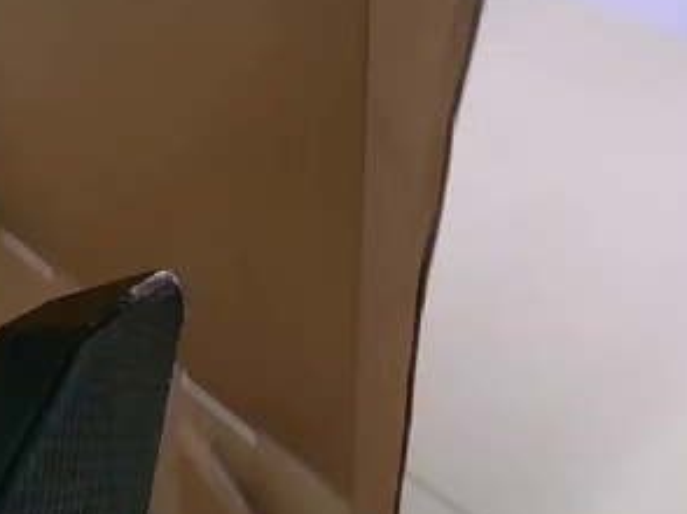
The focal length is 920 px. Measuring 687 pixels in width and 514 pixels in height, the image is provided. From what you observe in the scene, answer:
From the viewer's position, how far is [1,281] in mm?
297

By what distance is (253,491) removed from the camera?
248 millimetres

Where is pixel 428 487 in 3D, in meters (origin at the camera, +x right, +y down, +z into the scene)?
(0.025, 0.067, 0.270)

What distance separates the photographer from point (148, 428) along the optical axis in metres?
0.09

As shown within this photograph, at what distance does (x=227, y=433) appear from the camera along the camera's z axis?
0.823 ft

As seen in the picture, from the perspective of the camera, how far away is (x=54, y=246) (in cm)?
28.1

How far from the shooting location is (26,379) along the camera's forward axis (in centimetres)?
7.3

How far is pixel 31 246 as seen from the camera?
0.963 feet

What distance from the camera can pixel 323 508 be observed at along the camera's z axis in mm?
243

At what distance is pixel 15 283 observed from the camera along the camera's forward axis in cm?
29.4

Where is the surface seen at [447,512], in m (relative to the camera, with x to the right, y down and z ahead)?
(0.030, 0.073, 0.263)
